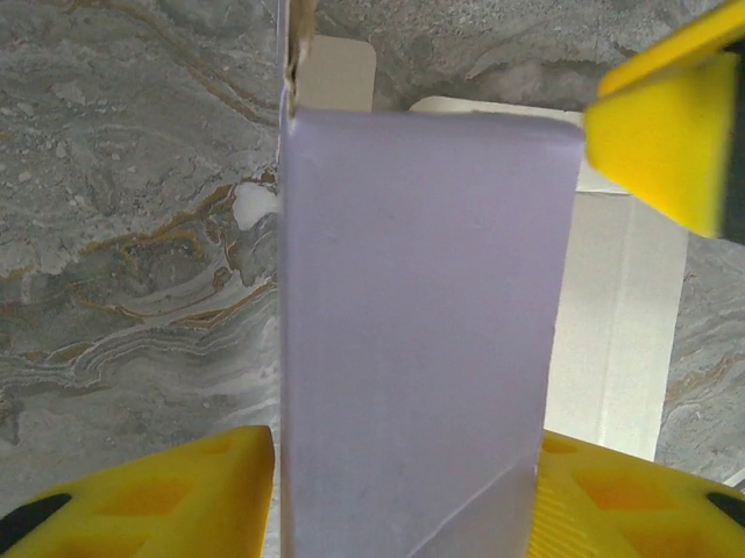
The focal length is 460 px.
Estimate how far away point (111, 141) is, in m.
0.171
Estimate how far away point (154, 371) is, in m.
0.190
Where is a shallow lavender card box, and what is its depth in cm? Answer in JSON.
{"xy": [425, 233], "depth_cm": 5.9}
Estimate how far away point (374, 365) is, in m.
0.061
